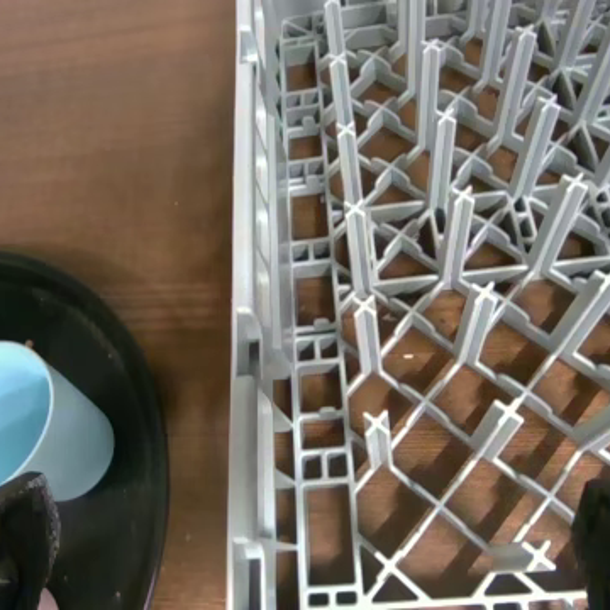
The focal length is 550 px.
### Panning which way, right or left, would carry the blue cup located at 5,422 out of view before it ever reaches the centre?
A) right B) left
A

### Within the frame, could more equal-width items be lined up side by side to the right of the shallow black tray located at 48,312 than to its left?
A) no B) yes
B

